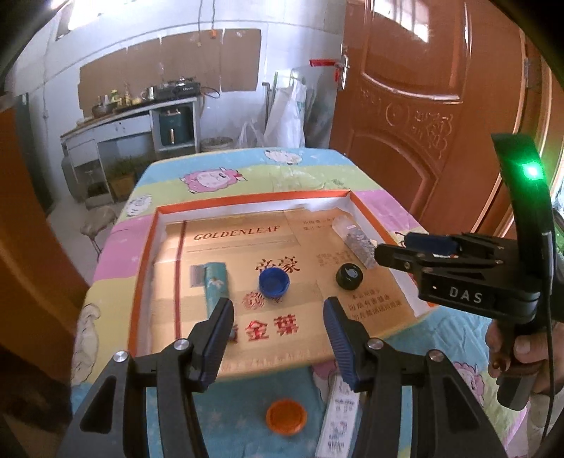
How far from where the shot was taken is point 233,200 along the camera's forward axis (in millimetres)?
293

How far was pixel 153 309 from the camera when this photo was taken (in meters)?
0.187

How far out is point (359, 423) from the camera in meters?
0.126

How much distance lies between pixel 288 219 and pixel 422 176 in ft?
1.735

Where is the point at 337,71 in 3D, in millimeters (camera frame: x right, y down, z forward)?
(273, -830, 750)

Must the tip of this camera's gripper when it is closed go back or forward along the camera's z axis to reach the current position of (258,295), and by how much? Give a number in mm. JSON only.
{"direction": "forward", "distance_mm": 82}

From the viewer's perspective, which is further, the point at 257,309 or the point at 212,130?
the point at 212,130

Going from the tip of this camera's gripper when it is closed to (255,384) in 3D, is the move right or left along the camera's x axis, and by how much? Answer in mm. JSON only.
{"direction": "left", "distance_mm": 20}

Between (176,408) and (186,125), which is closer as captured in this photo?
(176,408)

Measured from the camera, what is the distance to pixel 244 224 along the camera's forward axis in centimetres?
29.5

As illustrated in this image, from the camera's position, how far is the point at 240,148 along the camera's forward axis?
117.9cm

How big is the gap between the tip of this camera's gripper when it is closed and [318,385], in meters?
0.091

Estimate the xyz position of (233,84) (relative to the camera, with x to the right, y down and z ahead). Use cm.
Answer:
(-41.6, -144.3, 149.9)

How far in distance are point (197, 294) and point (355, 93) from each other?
970 mm

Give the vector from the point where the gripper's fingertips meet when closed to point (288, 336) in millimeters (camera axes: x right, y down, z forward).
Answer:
(8, 48, 56)

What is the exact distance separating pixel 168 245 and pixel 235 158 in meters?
0.316

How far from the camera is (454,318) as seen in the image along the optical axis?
200 millimetres

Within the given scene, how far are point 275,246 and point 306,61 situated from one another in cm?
215.8

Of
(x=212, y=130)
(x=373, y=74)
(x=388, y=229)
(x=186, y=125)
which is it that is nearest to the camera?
(x=388, y=229)

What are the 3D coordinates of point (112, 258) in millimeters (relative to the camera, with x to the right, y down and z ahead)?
(-228, 16, 230)

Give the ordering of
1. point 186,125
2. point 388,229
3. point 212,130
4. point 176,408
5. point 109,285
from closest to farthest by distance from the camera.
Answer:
1. point 176,408
2. point 109,285
3. point 388,229
4. point 186,125
5. point 212,130

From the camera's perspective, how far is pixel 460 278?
85 millimetres

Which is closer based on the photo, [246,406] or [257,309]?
[246,406]

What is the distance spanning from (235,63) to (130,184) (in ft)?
4.505

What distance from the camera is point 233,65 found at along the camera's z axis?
1.369m

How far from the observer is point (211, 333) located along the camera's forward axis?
85 millimetres

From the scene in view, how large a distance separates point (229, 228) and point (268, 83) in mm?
1949
